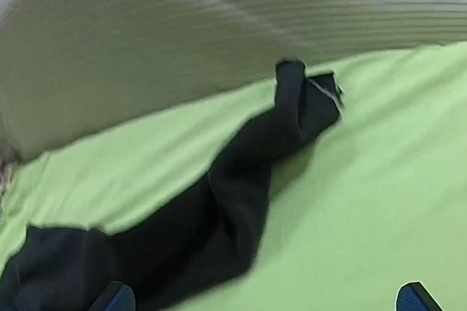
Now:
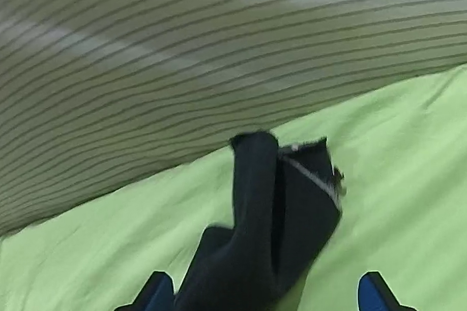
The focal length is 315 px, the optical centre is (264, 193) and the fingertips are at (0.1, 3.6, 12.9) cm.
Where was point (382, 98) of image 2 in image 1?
[367, 63]
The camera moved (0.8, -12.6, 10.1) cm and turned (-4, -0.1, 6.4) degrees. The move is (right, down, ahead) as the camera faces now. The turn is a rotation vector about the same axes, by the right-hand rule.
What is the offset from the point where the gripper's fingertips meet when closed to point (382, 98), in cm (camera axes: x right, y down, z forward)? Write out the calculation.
Match in image 1: (367, 63)
Lens distortion: too large to triangulate
Depth ≈ 25.6 cm
Right of the camera ≈ 10.5 cm
Down from the camera ≈ -8.4 cm
From the fingertips = (right, down, depth) - fingertips = (10.5, -8.4, 25.6) - (0.1, 3.6, 12.9) = (10.4, -12.0, 12.7) cm
Would the fingertips close on that exact spot? no
